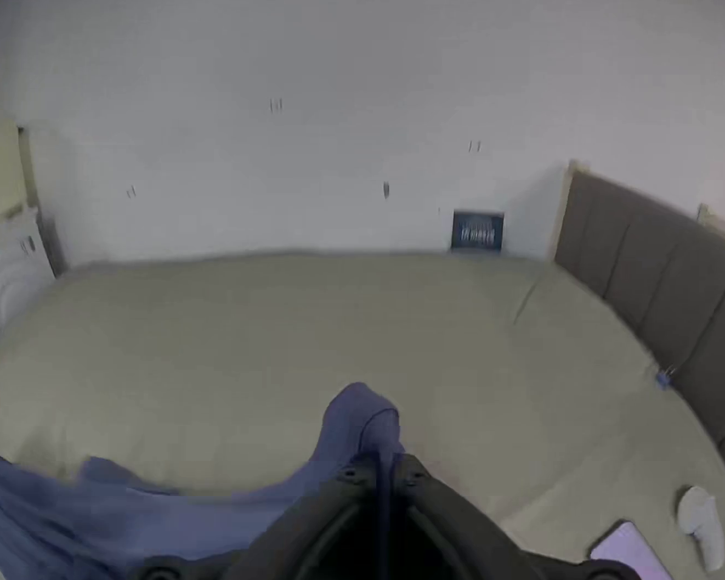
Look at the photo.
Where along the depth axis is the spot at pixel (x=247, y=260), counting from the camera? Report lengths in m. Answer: 0.980 meters
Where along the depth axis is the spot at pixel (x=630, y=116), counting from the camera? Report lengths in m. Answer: 0.714 meters
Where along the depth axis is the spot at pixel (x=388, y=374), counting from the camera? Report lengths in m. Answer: 0.497 meters
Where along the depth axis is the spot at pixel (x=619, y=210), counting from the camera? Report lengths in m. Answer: 0.573 meters
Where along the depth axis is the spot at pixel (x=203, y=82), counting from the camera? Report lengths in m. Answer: 0.804 meters
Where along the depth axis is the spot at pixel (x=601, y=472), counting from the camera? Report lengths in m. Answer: 0.283 meters
